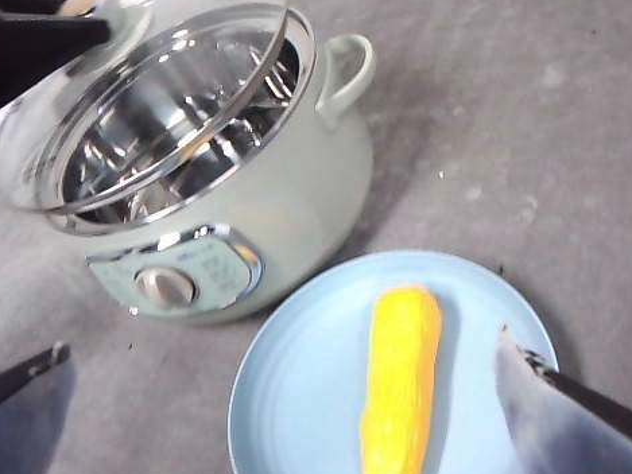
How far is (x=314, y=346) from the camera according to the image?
41.8 cm

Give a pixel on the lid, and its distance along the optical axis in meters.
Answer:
(138,84), 0.510 meters

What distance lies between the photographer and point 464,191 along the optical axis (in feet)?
1.513

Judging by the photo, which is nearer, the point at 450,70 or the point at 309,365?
the point at 309,365

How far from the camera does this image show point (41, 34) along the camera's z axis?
39.4cm

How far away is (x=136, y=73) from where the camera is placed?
50.7cm

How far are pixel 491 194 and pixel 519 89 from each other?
0.111 meters

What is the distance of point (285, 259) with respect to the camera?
41.6 cm

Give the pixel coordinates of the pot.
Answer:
(212,179)

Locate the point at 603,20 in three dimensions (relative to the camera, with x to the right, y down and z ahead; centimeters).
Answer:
(23.4, -17.7, 51.1)

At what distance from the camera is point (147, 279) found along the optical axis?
15.48 inches

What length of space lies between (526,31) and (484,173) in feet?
0.538

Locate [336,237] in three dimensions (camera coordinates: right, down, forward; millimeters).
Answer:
(14, 0, 437)

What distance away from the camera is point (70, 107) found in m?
0.498

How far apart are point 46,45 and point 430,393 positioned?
333 millimetres

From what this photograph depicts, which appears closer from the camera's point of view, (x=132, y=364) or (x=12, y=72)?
(x=12, y=72)

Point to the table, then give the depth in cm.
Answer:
[547,97], 48.5 cm

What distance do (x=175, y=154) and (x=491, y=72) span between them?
0.297 m

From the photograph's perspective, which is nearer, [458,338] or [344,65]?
[458,338]

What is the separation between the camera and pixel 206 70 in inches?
20.20
